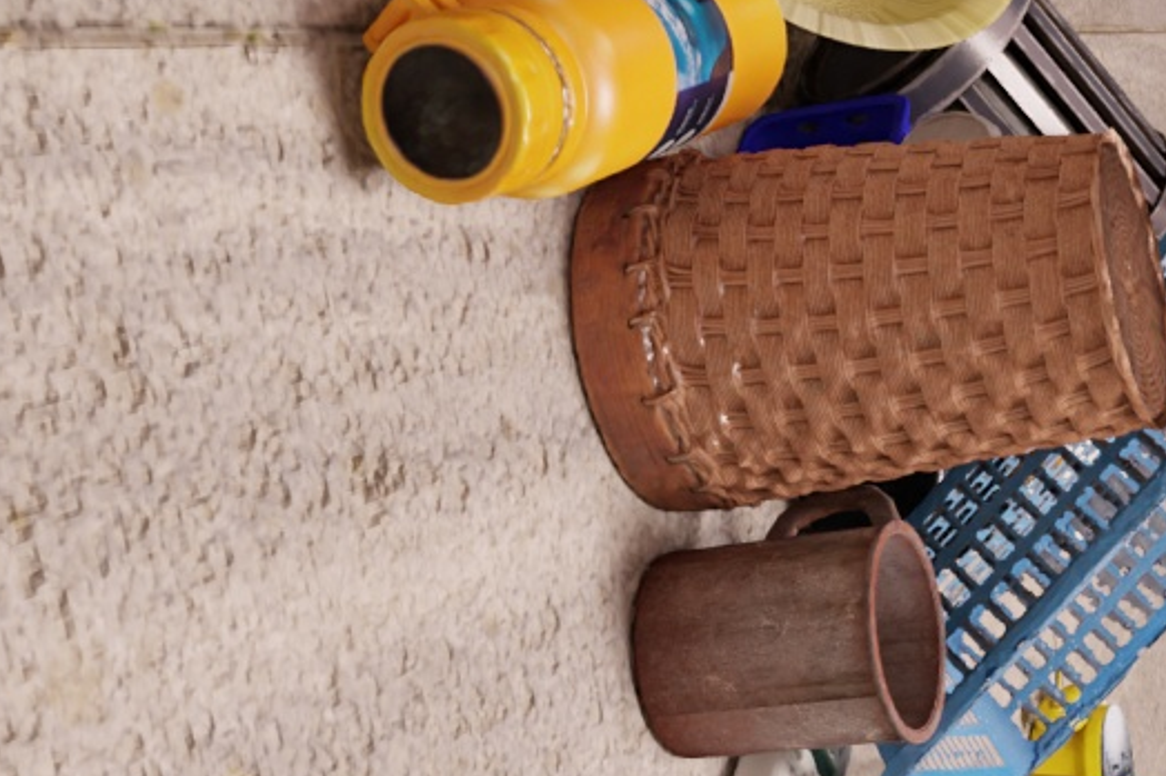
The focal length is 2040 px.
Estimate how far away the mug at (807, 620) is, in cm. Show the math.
Edge pixels: (631, 620), (945, 620)
Actual size ≈ 12.9 cm
Size in the image = 945 - 631 = 314 px
Distance = focal length * actual size / size in the image = 2040 * 12.9 / 314 = 83.8 cm
